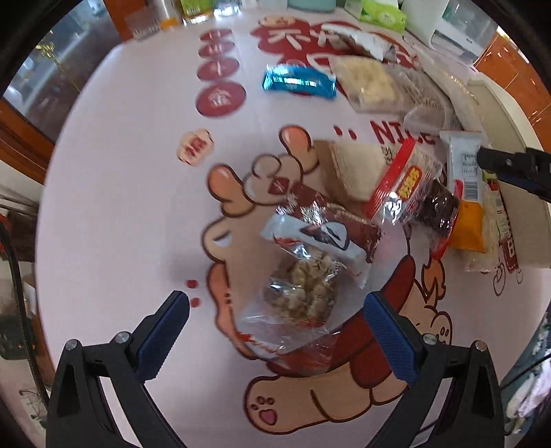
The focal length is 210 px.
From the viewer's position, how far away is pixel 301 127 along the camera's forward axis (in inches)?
7.01

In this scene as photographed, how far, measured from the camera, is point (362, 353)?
0.451 ft

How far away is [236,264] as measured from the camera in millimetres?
152

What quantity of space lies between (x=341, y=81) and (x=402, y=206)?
0.15m

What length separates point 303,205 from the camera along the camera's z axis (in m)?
0.15

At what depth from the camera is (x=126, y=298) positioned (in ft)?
0.48

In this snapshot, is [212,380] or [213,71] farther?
[213,71]

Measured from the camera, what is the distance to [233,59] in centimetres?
20.5

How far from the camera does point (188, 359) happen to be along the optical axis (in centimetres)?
13.6

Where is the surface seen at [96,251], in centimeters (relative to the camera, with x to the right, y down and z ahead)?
(-17.3, 1.7, 15.3)

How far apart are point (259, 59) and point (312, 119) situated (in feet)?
0.42

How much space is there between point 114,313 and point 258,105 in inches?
9.53

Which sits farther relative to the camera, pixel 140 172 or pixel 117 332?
pixel 140 172

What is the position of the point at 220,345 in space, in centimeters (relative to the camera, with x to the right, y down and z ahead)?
(-4.0, 8.4, 14.0)

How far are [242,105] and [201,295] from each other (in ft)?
0.59

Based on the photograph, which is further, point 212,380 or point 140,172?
point 140,172

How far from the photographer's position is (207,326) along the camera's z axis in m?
0.14

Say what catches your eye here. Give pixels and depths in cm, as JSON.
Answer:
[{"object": "blue wrapper", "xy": [297, 80], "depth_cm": 17.4}, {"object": "brown-and-white wrapper", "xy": [323, 228], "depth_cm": 14.0}, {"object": "pink printed tablecloth", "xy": [120, 192], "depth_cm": 16.5}]
